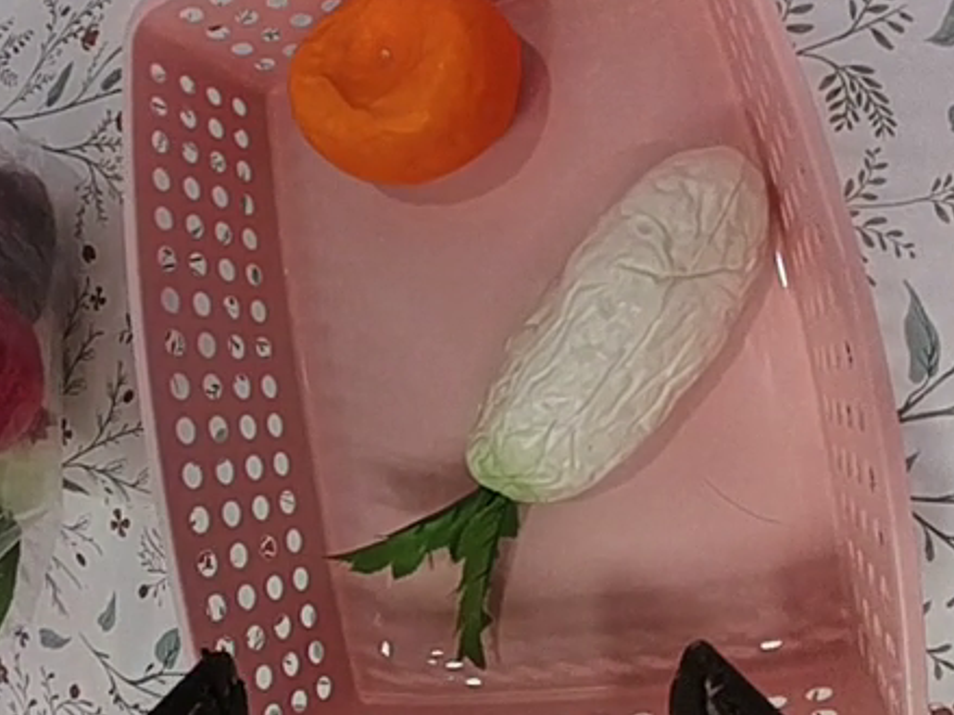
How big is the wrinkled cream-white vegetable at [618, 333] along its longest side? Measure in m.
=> 0.124m or so.
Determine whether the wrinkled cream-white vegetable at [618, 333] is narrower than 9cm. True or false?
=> True.
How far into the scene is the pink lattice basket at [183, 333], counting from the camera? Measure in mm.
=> I'd say 243mm.
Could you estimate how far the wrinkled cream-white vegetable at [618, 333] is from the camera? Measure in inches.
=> 7.9in from the camera.
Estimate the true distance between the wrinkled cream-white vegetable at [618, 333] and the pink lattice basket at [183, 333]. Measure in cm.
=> About 14.4cm apart.
